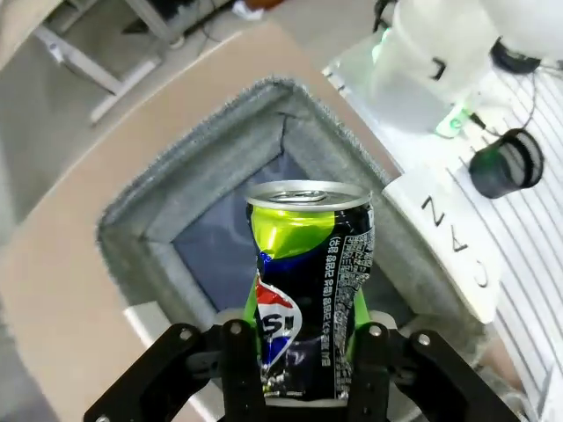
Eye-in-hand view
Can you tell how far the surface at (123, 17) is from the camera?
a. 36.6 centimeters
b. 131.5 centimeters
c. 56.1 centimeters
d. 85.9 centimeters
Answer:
b
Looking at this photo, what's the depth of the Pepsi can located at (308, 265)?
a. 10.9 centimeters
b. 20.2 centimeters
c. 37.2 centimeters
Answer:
a
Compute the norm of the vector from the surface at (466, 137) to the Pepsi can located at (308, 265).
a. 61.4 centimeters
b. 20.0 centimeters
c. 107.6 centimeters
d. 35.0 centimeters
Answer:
d
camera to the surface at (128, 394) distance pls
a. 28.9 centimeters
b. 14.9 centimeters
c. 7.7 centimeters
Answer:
c
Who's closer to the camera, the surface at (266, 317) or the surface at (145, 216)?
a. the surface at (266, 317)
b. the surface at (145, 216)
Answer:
a
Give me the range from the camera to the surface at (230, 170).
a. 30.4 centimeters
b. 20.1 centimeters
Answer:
a
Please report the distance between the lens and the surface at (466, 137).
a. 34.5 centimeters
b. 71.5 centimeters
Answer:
a
